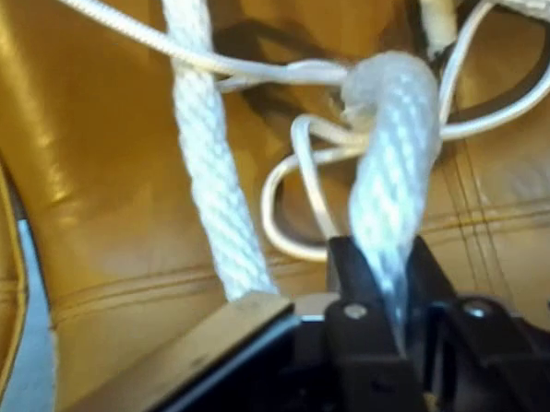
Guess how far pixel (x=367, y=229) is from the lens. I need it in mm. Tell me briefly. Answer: 160 millimetres.
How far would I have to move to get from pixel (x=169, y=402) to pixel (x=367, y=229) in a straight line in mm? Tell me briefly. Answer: approx 75 millimetres
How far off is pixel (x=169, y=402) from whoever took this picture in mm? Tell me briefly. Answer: 99 millimetres or so.
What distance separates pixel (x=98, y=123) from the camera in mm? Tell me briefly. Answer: It's roughly 324 millimetres from the lens.
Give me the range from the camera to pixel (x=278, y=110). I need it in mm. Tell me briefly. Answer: Around 313 millimetres.
